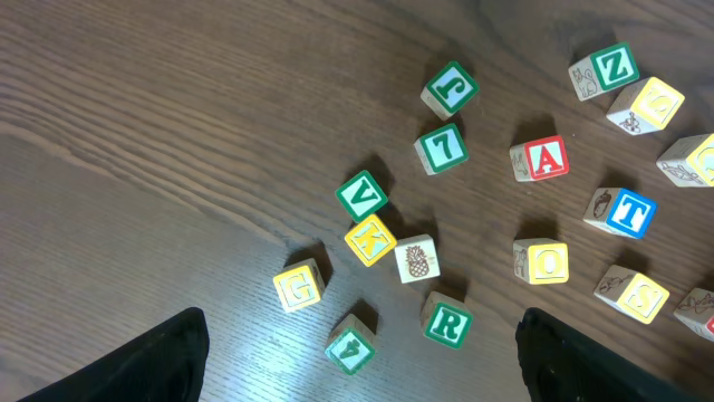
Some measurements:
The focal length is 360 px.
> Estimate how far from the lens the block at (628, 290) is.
Depth: 27.2 cm.
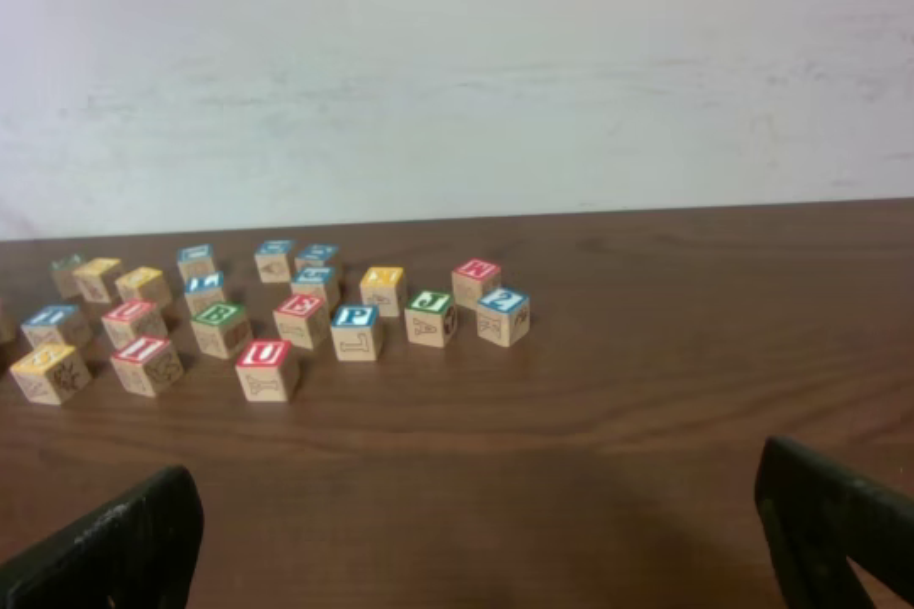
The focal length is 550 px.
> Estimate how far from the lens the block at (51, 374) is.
Depth: 37.5 cm.
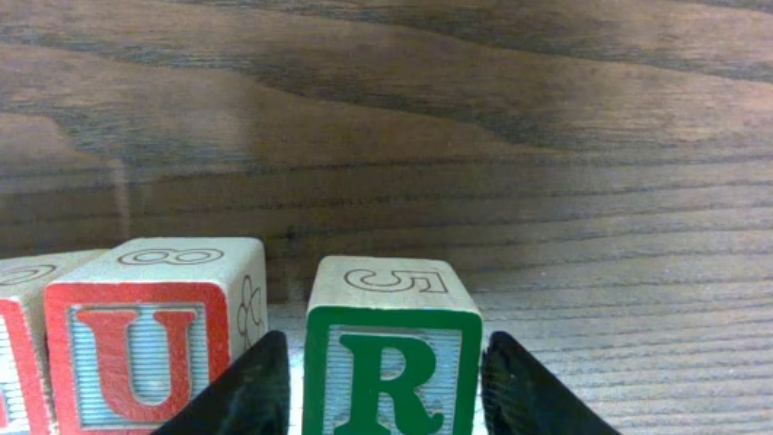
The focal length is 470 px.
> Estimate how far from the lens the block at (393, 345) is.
Depth: 7.9 cm.
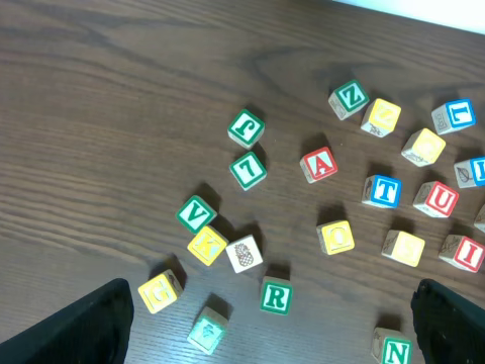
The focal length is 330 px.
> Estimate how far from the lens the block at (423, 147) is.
Depth: 36.1 cm.
